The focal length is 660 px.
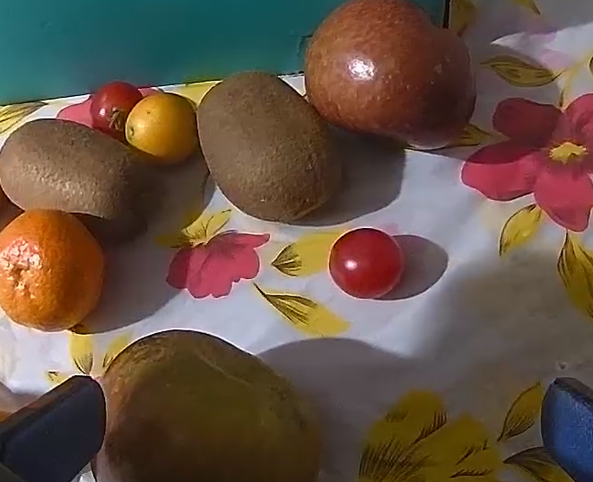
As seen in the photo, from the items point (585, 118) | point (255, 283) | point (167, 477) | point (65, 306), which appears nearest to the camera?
point (167, 477)

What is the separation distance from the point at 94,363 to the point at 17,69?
150 mm

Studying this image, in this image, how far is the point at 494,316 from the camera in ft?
0.78

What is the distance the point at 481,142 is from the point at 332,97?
0.07 m

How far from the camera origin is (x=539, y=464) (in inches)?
8.24

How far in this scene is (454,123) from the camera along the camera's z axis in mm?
244

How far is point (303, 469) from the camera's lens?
17.7 cm

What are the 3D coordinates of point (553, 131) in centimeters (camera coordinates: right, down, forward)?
(11.3, -4.8, 27.6)

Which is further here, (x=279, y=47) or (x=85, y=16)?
(x=279, y=47)

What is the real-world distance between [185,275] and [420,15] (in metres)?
0.13

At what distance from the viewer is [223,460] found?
0.17m

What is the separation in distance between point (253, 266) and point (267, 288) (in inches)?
0.43

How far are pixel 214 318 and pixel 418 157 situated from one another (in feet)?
0.35

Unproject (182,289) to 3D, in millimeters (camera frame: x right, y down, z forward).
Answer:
(-44, 19, 255)

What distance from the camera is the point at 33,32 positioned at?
27.4 centimetres

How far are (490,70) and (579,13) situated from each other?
0.07m

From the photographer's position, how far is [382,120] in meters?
0.24

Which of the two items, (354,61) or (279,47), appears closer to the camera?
(354,61)

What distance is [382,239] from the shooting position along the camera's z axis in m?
0.24

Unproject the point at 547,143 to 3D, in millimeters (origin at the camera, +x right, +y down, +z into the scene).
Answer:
(108, -42, 274)

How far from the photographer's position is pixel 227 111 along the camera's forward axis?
9.99 inches

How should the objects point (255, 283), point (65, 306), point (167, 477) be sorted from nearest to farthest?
point (167, 477) → point (65, 306) → point (255, 283)
